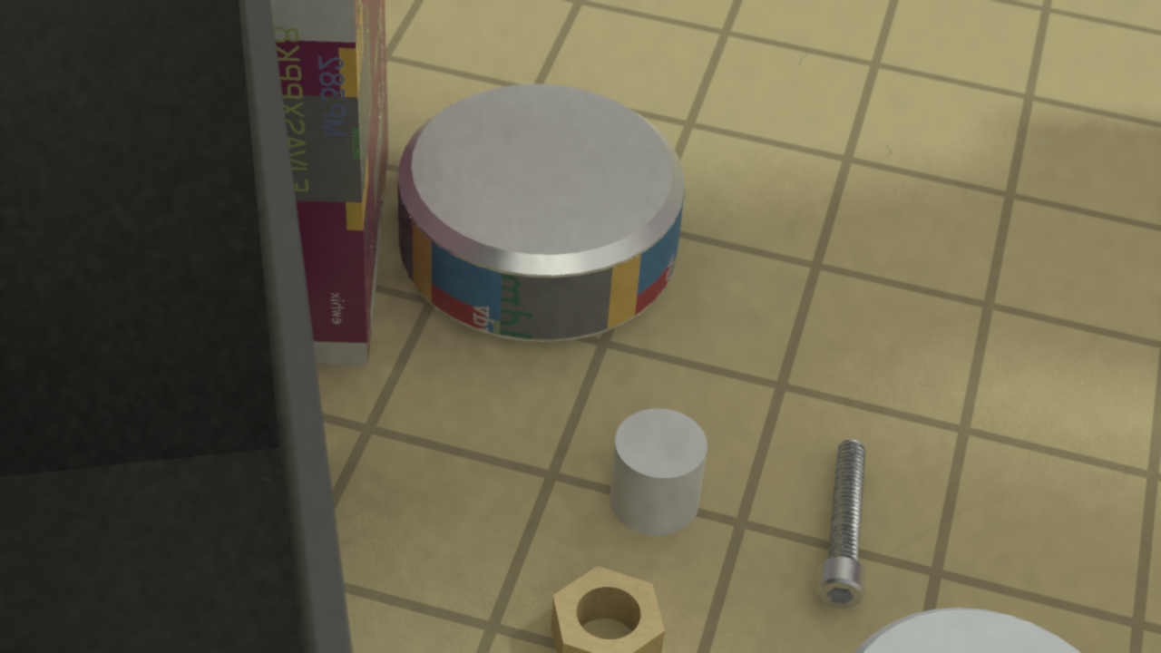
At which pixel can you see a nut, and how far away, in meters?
(609, 604), 0.494 meters

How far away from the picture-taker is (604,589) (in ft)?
1.607

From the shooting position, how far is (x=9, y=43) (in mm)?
420

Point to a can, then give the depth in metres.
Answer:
[540,212], 0.555 metres

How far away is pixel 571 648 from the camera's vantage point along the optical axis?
18.75 inches

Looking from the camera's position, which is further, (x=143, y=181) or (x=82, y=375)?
(x=82, y=375)

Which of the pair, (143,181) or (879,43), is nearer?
(143,181)

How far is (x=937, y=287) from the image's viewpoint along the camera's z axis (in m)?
0.592

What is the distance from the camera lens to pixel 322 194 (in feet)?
1.671

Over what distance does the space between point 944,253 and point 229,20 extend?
0.264m

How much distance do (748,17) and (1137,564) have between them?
0.256 metres

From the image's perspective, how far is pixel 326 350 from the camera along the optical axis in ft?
1.810

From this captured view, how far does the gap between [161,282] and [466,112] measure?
0.138 m

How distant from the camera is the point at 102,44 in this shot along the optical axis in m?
0.425

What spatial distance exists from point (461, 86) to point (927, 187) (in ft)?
0.520

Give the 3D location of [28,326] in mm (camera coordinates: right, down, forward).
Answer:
(-137, 0, 481)

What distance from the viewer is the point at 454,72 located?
2.148 ft

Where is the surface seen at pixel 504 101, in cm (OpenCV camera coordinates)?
(-2.3, -6.9, 59.0)

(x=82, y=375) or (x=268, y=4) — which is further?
(x=82, y=375)
